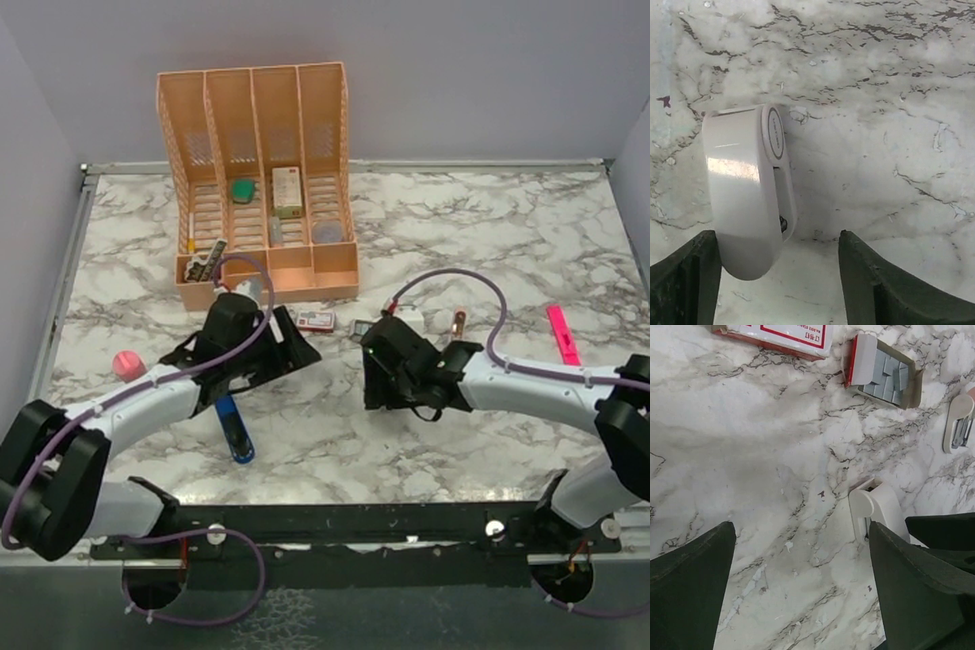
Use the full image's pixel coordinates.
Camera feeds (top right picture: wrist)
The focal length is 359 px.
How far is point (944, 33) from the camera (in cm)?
13.3
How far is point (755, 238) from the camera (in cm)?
13.1
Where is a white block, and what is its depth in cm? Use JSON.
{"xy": [747, 200], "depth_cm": 12.7}
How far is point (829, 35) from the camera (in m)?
0.14
